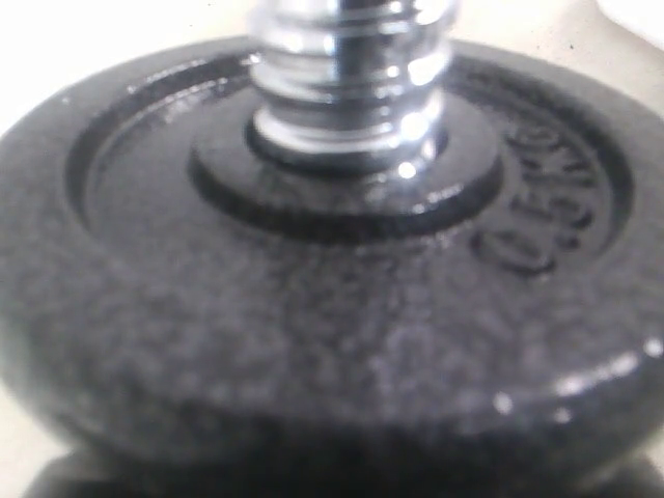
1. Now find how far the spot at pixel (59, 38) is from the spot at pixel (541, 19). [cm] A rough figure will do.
Best guess: 40 centimeters.
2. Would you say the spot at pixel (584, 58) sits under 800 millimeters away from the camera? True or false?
True.
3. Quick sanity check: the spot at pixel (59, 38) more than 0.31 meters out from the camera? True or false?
True.
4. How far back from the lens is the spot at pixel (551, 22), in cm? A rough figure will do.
Its depth is about 34 centimeters.
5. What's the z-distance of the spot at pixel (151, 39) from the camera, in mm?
498 millimeters.
